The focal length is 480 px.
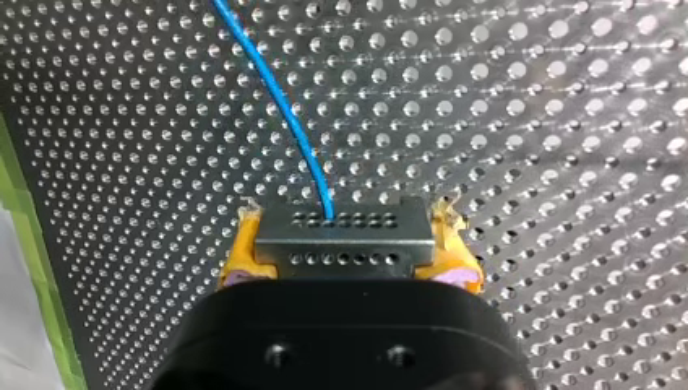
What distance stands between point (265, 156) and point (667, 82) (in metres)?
0.249

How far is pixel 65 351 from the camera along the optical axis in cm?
57.1

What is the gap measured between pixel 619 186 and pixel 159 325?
0.416m

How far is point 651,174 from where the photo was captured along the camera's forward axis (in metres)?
0.261

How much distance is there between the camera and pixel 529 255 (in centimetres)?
30.6

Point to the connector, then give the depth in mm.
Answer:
(346, 220), 125 mm

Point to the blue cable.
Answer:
(283, 106)

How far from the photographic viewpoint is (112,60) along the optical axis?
1.261 feet

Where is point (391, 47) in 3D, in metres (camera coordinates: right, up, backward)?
(0.030, 0.091, -0.291)

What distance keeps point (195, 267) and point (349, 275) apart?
34.1cm

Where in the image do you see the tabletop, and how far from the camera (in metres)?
(554, 122), 0.271 metres

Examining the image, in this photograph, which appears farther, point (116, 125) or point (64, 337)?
point (64, 337)

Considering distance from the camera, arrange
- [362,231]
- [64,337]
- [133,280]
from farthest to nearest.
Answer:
[64,337], [133,280], [362,231]

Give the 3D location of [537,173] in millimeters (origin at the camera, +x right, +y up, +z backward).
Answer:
(114, 16, -285)

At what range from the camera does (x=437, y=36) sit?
278 mm

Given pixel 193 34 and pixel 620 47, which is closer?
pixel 620 47

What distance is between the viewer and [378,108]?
12.22 inches

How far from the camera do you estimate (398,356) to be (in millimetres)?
74

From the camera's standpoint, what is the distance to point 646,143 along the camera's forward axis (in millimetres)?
257

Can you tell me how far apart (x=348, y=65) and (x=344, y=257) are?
21.1cm
